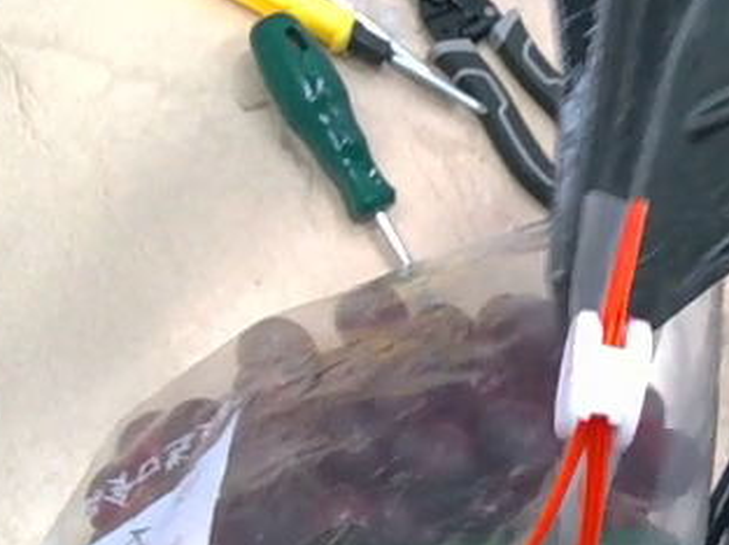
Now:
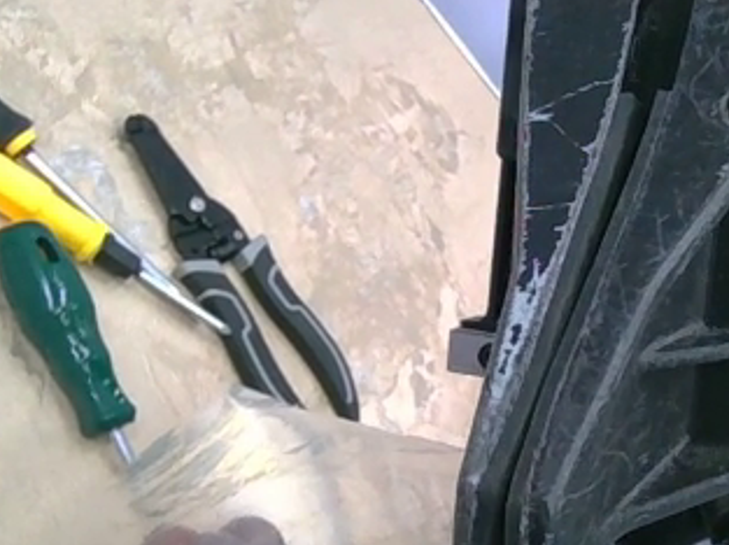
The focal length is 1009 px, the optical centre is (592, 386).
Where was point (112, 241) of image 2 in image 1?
[361, 27]
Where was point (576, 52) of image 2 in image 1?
moved
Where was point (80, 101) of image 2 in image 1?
out of view
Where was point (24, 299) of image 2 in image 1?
[283, 90]
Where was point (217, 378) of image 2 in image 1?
[478, 159]
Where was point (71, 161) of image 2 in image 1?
out of view
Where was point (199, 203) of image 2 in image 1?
out of view
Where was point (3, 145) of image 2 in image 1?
out of view
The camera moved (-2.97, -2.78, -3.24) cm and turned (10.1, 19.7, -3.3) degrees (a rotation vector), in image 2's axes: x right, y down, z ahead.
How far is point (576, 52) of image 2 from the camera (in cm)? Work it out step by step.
In image 1: it moved, so can't triangulate
Estimated depth ≈ 16.2 cm
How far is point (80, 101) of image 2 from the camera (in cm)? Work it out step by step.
In image 1: out of view, so can't triangulate
Estimated depth ≈ 45.2 cm
